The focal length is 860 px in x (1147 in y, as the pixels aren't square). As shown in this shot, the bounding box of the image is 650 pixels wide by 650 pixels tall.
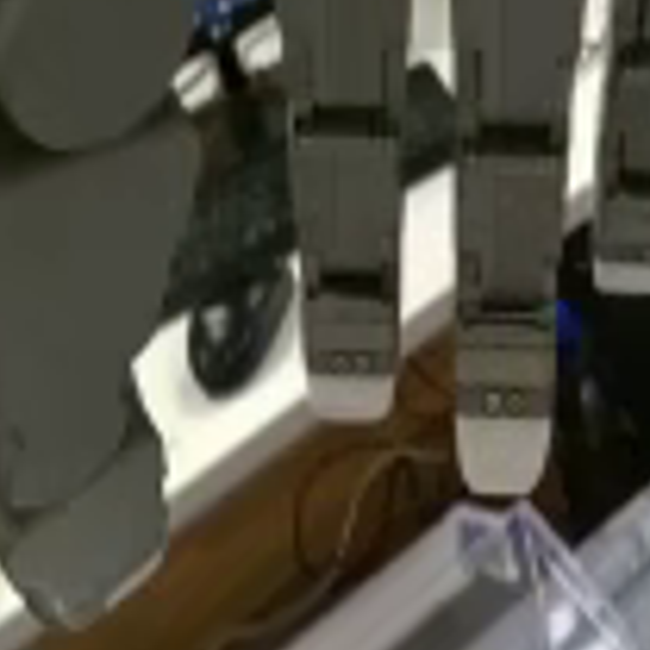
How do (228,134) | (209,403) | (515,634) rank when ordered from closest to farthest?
(515,634), (209,403), (228,134)

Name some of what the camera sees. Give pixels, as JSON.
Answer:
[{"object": "clear container", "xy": [396, 646]}]

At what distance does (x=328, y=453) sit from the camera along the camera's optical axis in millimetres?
1840

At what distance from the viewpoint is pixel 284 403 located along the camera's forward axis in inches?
22.89

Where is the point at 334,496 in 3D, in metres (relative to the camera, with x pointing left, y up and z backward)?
(-0.022, -0.263, -1.745)

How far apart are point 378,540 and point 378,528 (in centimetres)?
2.2

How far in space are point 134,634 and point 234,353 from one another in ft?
4.002

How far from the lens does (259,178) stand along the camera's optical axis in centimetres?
80.8

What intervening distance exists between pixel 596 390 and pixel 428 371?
0.811 meters

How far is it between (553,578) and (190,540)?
5.438ft

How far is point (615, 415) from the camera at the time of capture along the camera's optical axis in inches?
40.79

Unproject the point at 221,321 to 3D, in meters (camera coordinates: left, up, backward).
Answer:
(0.070, 0.001, -0.627)

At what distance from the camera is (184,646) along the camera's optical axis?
162.9 cm

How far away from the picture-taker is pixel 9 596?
559 millimetres

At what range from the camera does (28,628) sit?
552mm

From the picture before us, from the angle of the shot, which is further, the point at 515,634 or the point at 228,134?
the point at 228,134

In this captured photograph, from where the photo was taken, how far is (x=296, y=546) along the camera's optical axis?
1.691 m
